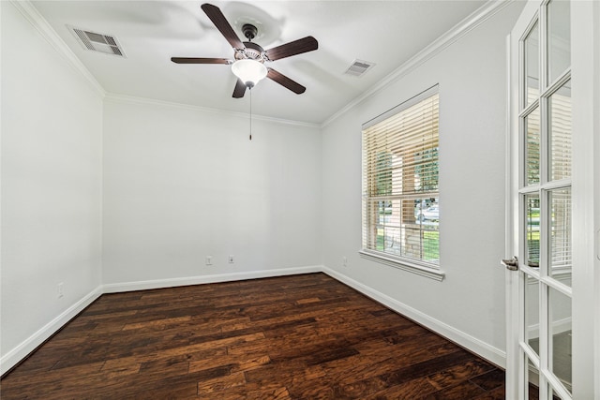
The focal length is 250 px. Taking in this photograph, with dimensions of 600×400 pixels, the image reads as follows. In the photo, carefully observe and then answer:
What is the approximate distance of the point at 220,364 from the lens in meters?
1.82

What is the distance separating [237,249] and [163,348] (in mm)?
1947

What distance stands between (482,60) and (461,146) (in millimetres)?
669

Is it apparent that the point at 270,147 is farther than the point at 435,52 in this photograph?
Yes

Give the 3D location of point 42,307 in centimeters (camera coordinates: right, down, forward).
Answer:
(-222, 93, 212)

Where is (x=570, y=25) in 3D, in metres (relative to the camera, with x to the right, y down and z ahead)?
(0.89, -0.57, 0.81)

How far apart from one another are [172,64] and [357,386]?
10.9 ft

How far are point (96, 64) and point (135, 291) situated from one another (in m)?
2.81

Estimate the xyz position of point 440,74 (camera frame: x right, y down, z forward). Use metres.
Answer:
(1.30, -1.16, 2.28)

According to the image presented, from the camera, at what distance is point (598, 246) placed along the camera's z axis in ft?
2.24

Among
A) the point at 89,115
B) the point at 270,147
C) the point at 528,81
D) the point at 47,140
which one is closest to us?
the point at 528,81

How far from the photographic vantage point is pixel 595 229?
2.25 ft

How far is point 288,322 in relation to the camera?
248 centimetres

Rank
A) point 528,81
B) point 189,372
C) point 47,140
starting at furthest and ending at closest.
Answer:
point 47,140 → point 189,372 → point 528,81

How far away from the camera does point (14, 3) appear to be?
1.80 m

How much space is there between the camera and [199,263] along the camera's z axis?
371 centimetres

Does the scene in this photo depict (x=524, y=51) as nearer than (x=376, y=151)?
Yes

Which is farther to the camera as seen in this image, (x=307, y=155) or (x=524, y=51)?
(x=307, y=155)

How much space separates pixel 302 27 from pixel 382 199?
2046 mm

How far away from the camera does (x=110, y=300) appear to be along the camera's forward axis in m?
3.08

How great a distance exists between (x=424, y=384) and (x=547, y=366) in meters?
0.88

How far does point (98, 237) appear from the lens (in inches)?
126

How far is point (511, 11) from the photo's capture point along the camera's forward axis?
1.74 metres
